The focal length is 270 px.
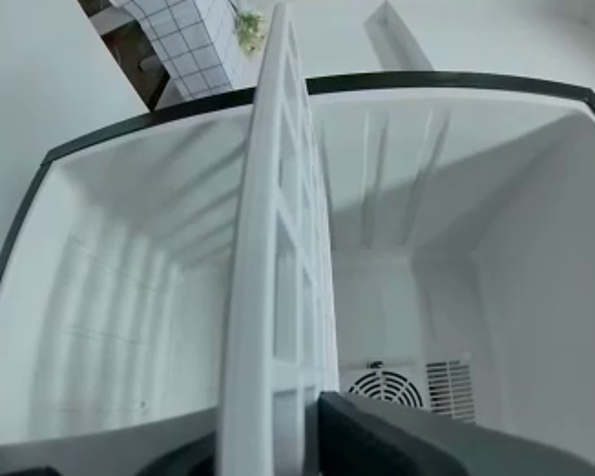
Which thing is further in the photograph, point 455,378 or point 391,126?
point 455,378

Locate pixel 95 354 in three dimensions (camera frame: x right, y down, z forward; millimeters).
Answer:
(-183, 102, 204)

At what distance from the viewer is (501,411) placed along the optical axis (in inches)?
8.35

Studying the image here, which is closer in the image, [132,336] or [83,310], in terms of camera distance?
[83,310]

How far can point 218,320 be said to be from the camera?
12.12 inches

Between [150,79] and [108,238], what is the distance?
69.60 inches

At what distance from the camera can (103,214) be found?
0.756ft

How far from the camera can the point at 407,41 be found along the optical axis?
1.28 meters

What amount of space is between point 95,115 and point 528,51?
1.89m

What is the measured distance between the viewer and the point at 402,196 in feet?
0.74

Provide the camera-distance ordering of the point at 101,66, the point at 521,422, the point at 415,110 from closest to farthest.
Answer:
the point at 415,110, the point at 521,422, the point at 101,66

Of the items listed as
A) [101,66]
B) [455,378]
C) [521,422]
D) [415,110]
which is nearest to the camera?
[415,110]

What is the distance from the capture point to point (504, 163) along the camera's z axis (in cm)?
18.3

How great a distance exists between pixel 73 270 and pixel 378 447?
0.837 ft

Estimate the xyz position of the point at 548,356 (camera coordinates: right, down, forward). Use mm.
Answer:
(207, 94, 166)

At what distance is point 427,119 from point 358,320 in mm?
215

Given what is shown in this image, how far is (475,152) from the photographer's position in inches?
6.98

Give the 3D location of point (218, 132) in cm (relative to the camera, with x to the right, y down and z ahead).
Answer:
(-5.2, -6.9, 17.2)

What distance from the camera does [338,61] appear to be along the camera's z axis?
1354 millimetres

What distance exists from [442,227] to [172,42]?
0.83 metres

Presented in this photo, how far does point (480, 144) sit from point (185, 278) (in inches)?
13.38

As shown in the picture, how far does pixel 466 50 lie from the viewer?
110.6 centimetres
